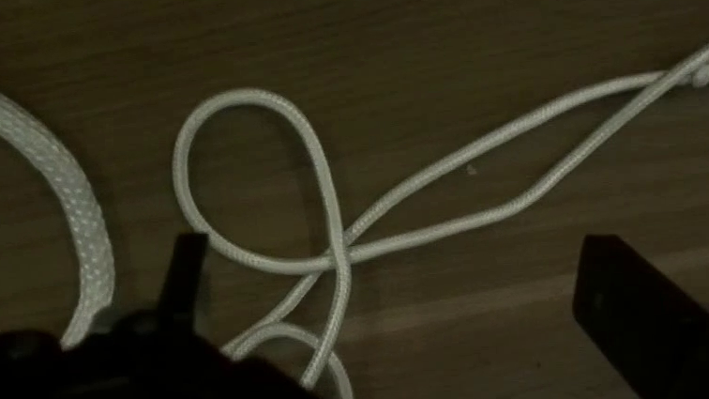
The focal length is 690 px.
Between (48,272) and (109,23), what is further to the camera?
(48,272)

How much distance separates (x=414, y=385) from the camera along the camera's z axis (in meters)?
0.343

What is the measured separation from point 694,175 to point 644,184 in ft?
0.080

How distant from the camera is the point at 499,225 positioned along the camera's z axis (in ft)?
1.069

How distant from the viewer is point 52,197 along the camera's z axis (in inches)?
10.61

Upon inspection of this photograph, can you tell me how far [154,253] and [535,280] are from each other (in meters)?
0.178

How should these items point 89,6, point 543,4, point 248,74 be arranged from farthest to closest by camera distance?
point 543,4 → point 248,74 → point 89,6

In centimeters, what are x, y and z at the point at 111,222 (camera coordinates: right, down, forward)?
(-10.2, 1.0, 27.9)

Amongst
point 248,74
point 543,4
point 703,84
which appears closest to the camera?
point 248,74

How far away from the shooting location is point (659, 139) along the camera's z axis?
13.14 inches

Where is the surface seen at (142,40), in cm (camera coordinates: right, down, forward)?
(-8.4, -6.3, 26.1)

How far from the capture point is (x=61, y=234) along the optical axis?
0.903 feet

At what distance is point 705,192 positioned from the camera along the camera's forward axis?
1.144ft

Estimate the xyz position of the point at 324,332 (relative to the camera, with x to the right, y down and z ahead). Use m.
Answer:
(-0.014, 0.059, 0.311)

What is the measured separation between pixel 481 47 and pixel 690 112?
0.107 m

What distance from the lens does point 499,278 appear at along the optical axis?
13.18 inches

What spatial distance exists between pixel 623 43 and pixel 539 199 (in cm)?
7.6

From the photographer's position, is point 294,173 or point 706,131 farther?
point 706,131

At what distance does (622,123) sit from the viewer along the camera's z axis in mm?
318

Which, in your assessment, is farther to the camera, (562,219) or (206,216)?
(562,219)

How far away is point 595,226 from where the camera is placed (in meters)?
0.341

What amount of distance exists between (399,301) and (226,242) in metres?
0.087

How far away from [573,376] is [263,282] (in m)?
0.168
